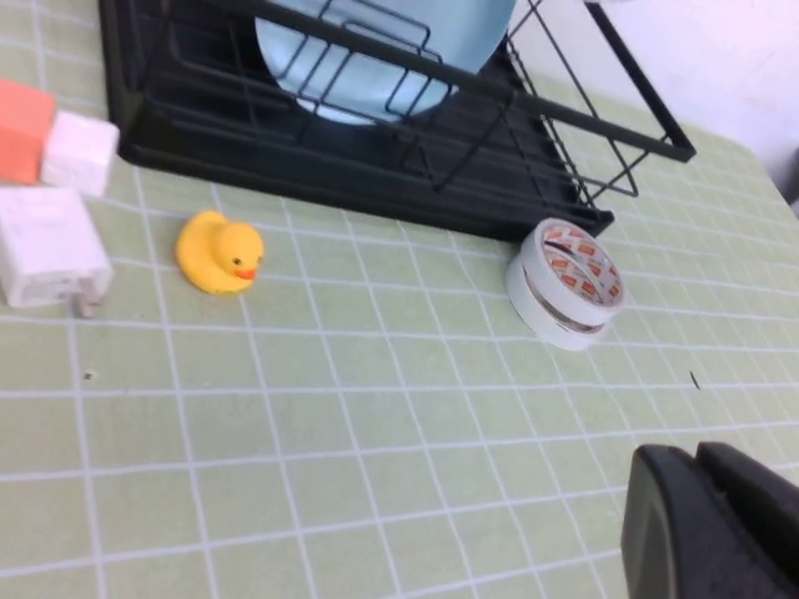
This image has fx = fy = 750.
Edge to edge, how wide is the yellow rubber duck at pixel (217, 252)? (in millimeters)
It's about 48 millimeters across.
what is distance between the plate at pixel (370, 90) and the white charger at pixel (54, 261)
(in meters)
It's about 0.275 meters.
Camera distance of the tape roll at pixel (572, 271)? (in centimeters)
Roughly 63.6 centimeters from the viewpoint.
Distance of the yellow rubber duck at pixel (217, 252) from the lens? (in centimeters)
About 41.5 centimeters from the camera.
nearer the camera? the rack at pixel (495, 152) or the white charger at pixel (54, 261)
The white charger is closest.
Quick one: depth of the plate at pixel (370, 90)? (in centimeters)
Close to 54.9 centimeters.
